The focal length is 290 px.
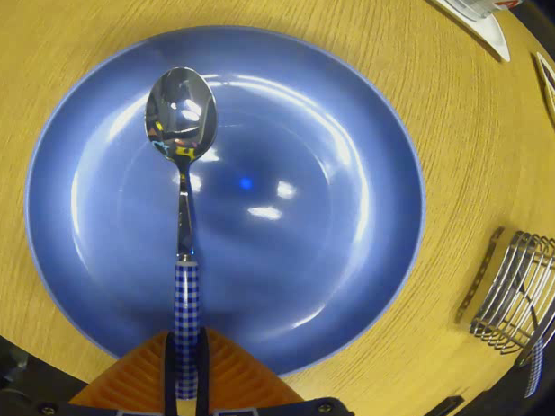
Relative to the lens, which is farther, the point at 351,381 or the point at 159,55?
the point at 351,381

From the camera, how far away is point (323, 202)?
0.152m

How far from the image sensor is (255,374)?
9.5 centimetres

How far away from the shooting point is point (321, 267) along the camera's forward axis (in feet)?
0.507

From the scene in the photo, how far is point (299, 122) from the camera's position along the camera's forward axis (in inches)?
5.77

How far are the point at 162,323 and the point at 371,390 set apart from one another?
173 millimetres

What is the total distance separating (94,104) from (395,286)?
185 mm

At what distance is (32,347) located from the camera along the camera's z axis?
0.436 ft

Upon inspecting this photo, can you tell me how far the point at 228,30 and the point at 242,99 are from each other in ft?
0.137

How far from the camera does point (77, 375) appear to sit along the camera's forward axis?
140 mm

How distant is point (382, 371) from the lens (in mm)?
180

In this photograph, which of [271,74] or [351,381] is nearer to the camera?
[271,74]

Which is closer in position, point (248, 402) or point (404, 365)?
point (248, 402)

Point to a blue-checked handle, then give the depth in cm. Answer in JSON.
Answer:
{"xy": [187, 300], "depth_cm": 12.2}

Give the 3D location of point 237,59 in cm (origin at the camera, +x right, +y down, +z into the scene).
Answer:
(-1.4, -8.6, 13.1)

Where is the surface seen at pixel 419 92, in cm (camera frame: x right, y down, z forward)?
(10.1, -8.5, 16.5)

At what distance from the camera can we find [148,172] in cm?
13.5

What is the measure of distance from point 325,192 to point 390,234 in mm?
46
